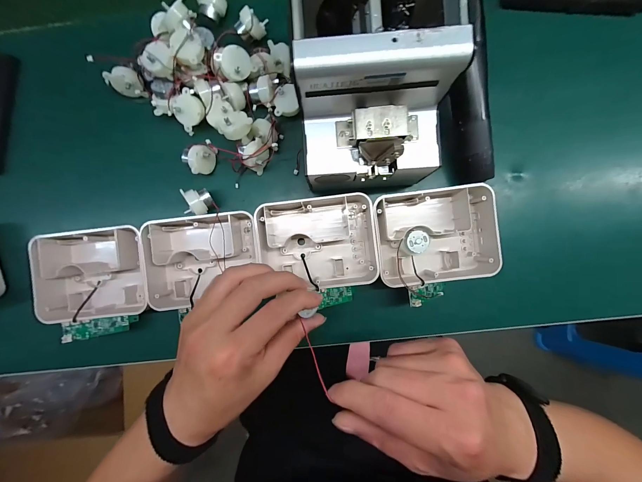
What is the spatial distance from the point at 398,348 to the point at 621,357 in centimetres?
95.6

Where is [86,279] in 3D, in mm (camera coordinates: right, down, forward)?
(-287, 48, 331)

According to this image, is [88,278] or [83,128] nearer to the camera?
[88,278]

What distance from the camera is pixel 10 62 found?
0.34 m

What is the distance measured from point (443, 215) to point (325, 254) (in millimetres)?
149

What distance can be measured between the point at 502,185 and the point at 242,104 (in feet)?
1.07

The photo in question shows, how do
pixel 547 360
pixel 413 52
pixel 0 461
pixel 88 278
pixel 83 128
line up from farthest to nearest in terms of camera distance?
pixel 547 360, pixel 0 461, pixel 83 128, pixel 88 278, pixel 413 52

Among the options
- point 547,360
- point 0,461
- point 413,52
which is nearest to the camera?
point 413,52

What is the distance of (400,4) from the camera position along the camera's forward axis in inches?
9.37

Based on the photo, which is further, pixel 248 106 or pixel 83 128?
pixel 83 128

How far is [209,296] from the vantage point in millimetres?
199

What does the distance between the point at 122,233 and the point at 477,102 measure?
0.40 meters

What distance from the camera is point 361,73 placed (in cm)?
19.3

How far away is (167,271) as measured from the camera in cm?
33.0

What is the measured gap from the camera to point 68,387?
2.405 feet

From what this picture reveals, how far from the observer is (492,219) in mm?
287

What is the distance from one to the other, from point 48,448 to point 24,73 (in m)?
0.90

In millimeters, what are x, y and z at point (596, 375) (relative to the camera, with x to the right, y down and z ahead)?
(824, 401, 805)

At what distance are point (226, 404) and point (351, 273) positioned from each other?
0.602 ft

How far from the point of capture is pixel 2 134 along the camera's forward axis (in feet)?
1.14

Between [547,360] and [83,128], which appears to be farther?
[547,360]

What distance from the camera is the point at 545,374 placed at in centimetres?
93.1

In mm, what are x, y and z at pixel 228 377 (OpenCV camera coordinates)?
(-61, 89, 176)
